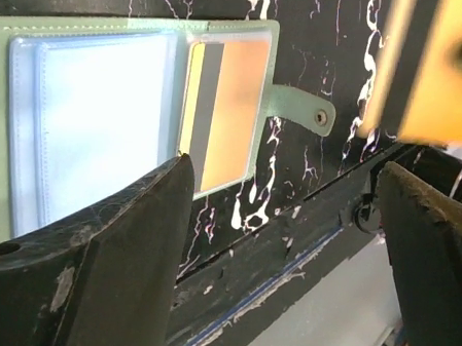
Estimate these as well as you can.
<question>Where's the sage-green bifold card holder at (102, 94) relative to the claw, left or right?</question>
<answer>left</answer>
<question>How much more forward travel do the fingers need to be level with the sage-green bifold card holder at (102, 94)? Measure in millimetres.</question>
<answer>35 millimetres</answer>
